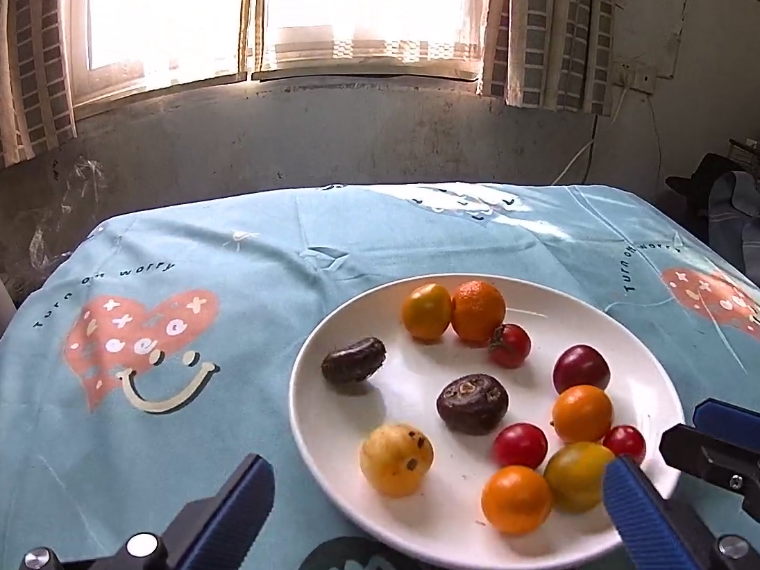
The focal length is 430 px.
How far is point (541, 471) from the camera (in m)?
0.240
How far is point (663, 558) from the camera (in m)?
0.074
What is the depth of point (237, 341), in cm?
29.7
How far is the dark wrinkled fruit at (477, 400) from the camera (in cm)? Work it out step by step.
Actual size ≈ 4.3 cm
Edge pixels: (446, 425), (501, 383)
Size in the image = √((501 - 446)² + (425 - 383)²) = 69 px
Depth = focal length · actual size / size in the image = 430 · 4.3 / 69 = 26.8 cm
